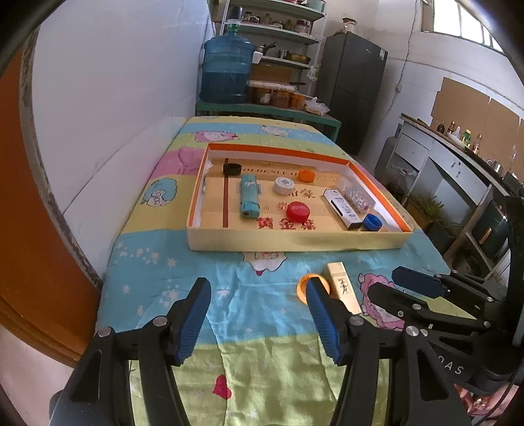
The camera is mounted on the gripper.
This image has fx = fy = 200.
Within the camera frame, is the dark fridge at (352,68) situated up or down from the round lid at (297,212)? Format: JSON
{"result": "up"}
Does the round lid come in wider than 2.5 inches? Format: JSON
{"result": false}
For the dark fridge at (352,68) to reach the blue cap at (372,222), which vertical direction in the image does it need to move? Format: JSON
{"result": "down"}
Would the dark fridge at (352,68) have to shift to the right or to the left to be centred horizontally in the shot? Format: JSON
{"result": "left"}
To place the dark fridge at (352,68) at the orange cap at (306,175), would a person move it down or up in the picture? Format: JSON
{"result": "down"}
If the gripper picked up the orange cap at (306,175), would it bring it closer to the camera or farther from the camera to place it at the dark fridge at (352,68)? Format: JSON
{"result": "farther"}
Would the blue cap at (372,222) have to shift to the right or to the left to be centred horizontally in the shot? Format: JSON
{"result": "left"}
